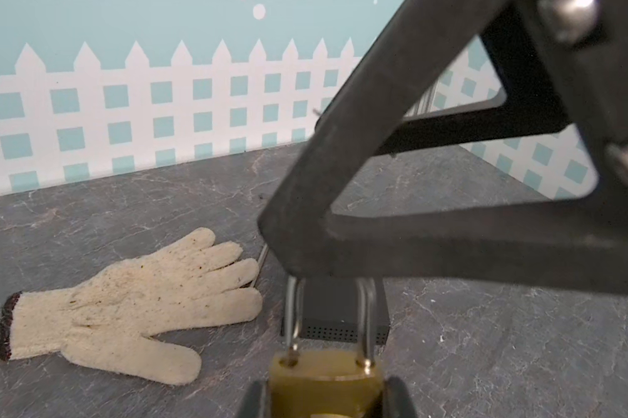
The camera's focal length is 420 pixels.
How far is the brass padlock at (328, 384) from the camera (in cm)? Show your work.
Real span: about 2.4 cm
Edges: (269, 383), (382, 386)
Span in the image = sqrt((382 - 269)^2 + (386 - 383)^2) = 113 px
Distance = focal length * real span / span in the image = 420 * 2.4 / 113 = 8.9 cm
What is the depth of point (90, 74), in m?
0.542
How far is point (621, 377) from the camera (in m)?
0.400
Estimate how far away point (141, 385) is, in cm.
33.0
